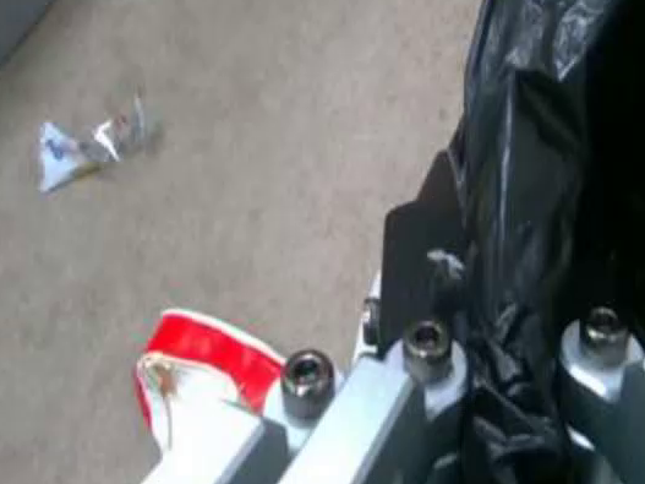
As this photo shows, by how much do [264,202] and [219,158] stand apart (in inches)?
3.31

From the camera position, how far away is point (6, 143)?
798 mm

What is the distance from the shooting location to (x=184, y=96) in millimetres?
780

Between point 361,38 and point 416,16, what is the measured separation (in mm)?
76

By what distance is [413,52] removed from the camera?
73.7 centimetres

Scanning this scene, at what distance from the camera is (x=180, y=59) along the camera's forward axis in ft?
2.681

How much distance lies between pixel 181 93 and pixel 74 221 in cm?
17.3

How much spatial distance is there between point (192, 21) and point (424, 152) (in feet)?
1.263

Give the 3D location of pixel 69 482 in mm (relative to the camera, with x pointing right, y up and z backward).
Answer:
(-216, -154, -561)

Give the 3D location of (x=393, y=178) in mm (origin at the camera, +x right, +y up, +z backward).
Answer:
(77, 51, -646)

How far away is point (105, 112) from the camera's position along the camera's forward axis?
793 millimetres

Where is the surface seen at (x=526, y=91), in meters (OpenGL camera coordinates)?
(0.040, 0.022, -0.113)

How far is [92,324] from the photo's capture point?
63.8cm

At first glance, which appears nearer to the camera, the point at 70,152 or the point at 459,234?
the point at 459,234

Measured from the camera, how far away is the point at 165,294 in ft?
2.084

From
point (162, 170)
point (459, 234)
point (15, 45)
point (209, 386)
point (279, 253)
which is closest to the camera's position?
point (459, 234)

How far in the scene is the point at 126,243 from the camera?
679 mm

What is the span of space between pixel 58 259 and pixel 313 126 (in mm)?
296

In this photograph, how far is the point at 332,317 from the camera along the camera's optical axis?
580 millimetres

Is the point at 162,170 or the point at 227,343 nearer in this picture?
the point at 227,343

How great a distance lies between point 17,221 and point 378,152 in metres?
0.415

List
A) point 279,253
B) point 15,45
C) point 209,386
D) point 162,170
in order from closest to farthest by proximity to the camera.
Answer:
1. point 209,386
2. point 279,253
3. point 162,170
4. point 15,45

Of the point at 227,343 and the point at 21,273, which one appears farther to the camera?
the point at 21,273
